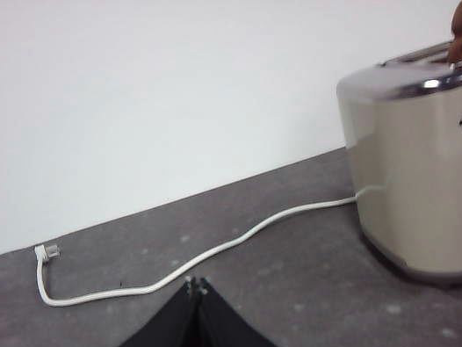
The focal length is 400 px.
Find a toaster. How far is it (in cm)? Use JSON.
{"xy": [414, 168], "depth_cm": 30.0}
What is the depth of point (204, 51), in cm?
67.4
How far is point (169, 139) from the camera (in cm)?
72.5
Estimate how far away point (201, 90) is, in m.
0.699
